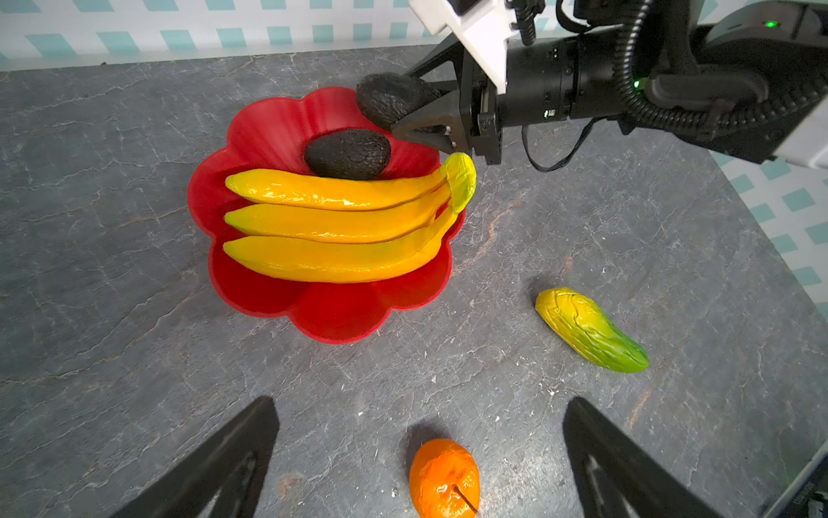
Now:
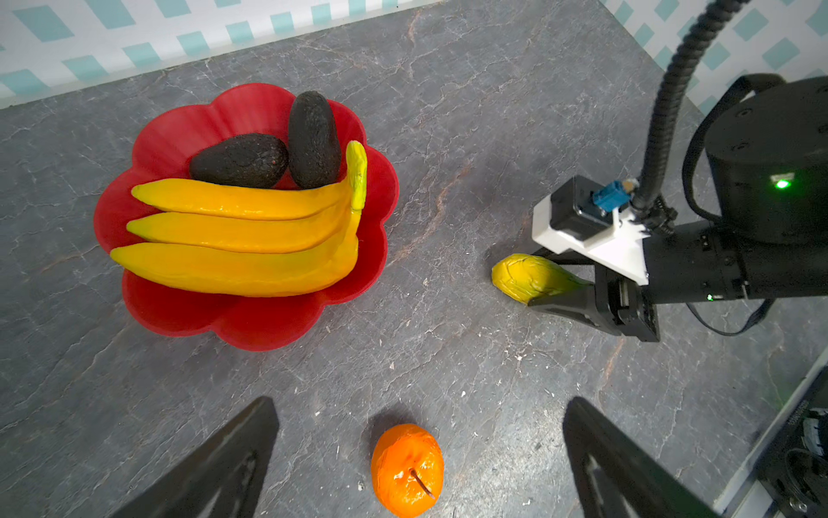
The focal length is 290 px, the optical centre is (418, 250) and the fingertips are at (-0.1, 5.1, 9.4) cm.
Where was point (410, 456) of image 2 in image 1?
[453, 472]
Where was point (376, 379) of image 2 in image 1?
[418, 389]
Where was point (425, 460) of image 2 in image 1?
[467, 478]
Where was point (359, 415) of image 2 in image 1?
[399, 422]
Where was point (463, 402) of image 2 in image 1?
[496, 427]
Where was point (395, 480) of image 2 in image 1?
[438, 493]
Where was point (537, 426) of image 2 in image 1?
[563, 463]
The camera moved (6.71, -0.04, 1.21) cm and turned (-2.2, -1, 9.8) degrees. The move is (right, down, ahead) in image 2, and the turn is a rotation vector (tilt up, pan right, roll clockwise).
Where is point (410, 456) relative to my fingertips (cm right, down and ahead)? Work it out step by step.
Match in image 1: (453, 472)
Lens distortion: small
Corrected for the turn = (453, 472) rotated by (2.2, 1, -9.8) degrees = (493, 446)
Parallax in x = 493 - 410 = 83 px
Pixels from centre = 493 - 418 = 75 px
Depth = (focal length * move right - pixels from centre * move ahead) / parallax = (290 * 6.71 - 75 * 1.21) / 83 = (1945.9 - 90.75) / 83 = 1855.15 / 83 = 22.4 cm
Right of the camera: about -0.6 cm
Down from the camera: about 14.9 cm
Offset = (right, down, depth) - fingertips = (-0.6, 14.9, 22.4) - (-0.1, 5.1, 9.4) = (-0.5, 9.8, 13.0) cm
Between the fingers? no
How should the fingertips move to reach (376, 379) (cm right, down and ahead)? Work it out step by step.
Match in image 1: (418, 389)
Lens distortion: small
Corrected for the turn = (418, 389) rotated by (2.2, 1, -9.8) degrees = (445, 373)
Parallax in x = 445 - 376 = 69 px
Pixels from centre = 445 - 418 = 27 px
Depth = (focal length * move right - pixels from centre * move ahead) / parallax = (290 * 6.71 - 27 * 1.21) / 69 = (1945.9 - 32.67) / 69 = 1913.23 / 69 = 27.7 cm
Right of the camera: about -4.0 cm
Down from the camera: about 11.6 cm
Offset = (right, down, depth) - fingertips = (-4.0, 11.6, 27.7) - (-0.1, 5.1, 9.4) = (-3.9, 6.5, 18.3) cm
Between the fingers? no
